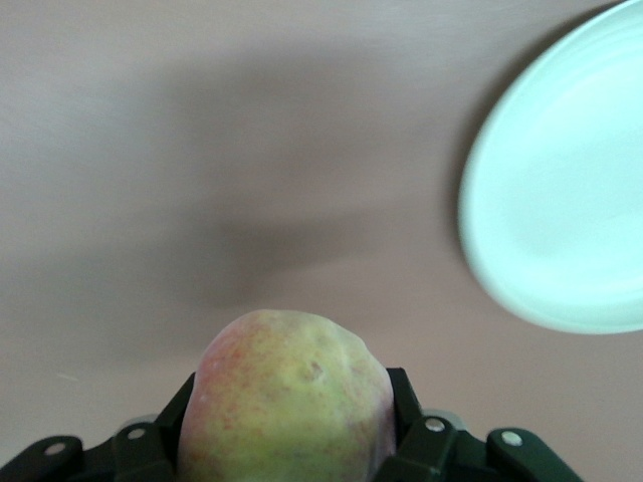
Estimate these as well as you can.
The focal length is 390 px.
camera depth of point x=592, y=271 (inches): 11.8
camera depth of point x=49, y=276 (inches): 13.4
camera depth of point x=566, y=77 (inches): 9.5
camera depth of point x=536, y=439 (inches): 4.0
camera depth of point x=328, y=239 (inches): 12.1
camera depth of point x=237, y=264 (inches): 12.7
